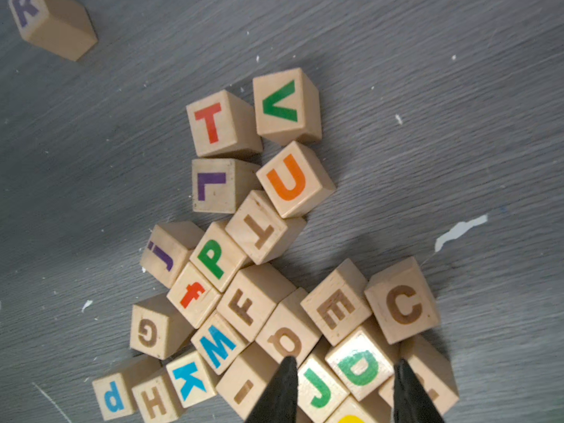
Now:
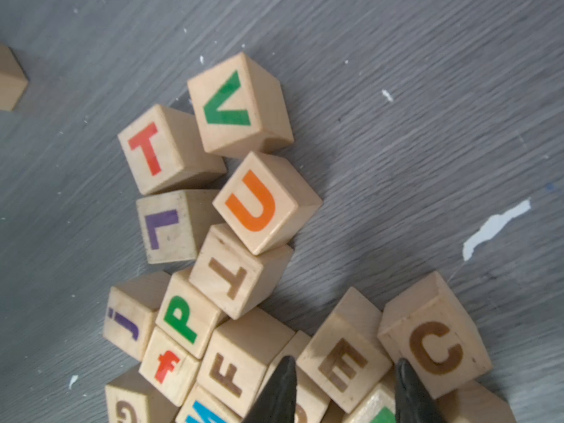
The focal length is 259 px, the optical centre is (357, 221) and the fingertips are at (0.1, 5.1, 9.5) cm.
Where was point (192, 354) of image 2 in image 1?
[217, 287]
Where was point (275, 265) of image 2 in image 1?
[293, 230]
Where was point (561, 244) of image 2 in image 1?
[504, 250]
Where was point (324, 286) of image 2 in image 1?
[326, 255]
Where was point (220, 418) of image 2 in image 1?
[230, 341]
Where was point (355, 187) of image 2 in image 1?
[363, 182]
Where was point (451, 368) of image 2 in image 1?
[412, 320]
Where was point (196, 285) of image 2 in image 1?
[230, 233]
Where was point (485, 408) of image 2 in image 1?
[433, 357]
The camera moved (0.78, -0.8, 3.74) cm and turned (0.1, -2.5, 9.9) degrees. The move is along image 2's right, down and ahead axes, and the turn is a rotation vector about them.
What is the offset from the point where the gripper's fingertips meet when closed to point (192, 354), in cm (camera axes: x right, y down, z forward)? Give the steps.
Same point in image 1: (217, 287)
Lens distortion: small
Without the rotation = (217, 287) rotated by (-0.1, 2.5, -9.9) degrees = (244, 308)
Shift in x = 244 - 192 = 52 px
Pixels from centre = 244 - 357 = -113 px
Depth = (focal length * move right - pixels from centre * move ahead) / shift = (259 * 0.78 - (-113) * 3.74) / 52 = (202.02 - (-422.62)) / 52 = 624.64 / 52 = 12.0 cm
Right of the camera ≈ -7.6 cm
Down from the camera ≈ 5.7 cm
Offset = (right, down, depth) - fingertips = (-7.6, 5.7, 12.0) - (0.1, 5.1, 9.5) = (-7.7, 0.6, 2.5) cm
Would the fingertips close on that exact spot? no
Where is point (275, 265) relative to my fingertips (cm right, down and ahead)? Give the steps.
Same point in image 1: (293, 230)
Lens distortion: small
Without the rotation = (293, 230) rotated by (-0.1, 2.5, -9.9) degrees = (307, 240)
Shift in x = 307 - 275 = 32 px
Pixels from centre = 307 - 357 = -50 px
Depth = (focal length * move right - pixels from centre * move ahead) / shift = (259 * 0.78 - (-50) * 3.74) / 32 = (202.02 - (-187)) / 32 = 389.02 / 32 = 12.2 cm
Right of the camera ≈ -3.9 cm
Down from the camera ≈ 1.9 cm
Offset = (right, down, depth) - fingertips = (-3.9, 1.9, 12.2) - (0.1, 5.1, 9.5) = (-4.0, -3.2, 2.7) cm
Would the fingertips close on that exact spot? no
